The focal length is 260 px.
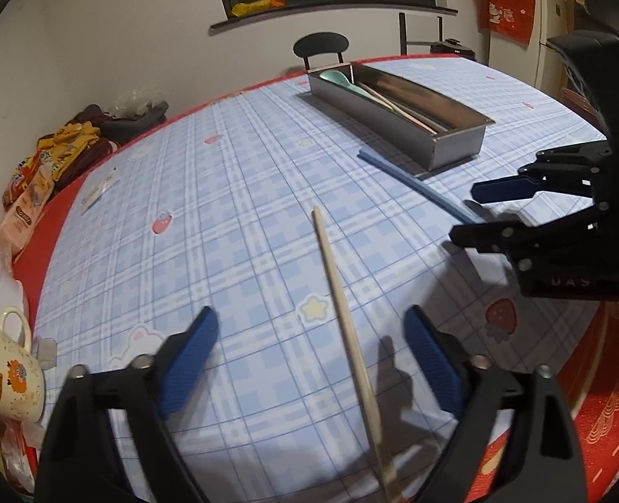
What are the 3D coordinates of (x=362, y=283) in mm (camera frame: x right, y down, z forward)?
(33, 20, 156)

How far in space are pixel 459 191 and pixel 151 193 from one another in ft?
1.087

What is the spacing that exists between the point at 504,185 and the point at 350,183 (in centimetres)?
12.8

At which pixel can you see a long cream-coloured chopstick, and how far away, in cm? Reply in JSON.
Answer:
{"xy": [345, 307], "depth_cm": 14.4}

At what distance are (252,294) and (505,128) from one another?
1.214ft

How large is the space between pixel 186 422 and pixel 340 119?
340 millimetres

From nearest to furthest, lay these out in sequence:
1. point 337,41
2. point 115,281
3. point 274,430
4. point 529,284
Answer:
point 529,284 → point 274,430 → point 115,281 → point 337,41

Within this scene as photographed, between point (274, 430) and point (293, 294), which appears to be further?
point (293, 294)

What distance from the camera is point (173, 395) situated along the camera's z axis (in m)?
0.063

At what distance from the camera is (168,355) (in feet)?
0.236

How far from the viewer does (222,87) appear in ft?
3.261

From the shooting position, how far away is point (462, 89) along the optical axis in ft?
1.098

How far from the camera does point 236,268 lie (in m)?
0.178

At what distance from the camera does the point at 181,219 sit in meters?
0.223

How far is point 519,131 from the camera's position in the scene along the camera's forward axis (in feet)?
0.784

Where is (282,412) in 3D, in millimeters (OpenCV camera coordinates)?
(-14, 85, 116)

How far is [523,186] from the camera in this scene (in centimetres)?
13.1

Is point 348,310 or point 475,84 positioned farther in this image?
point 475,84
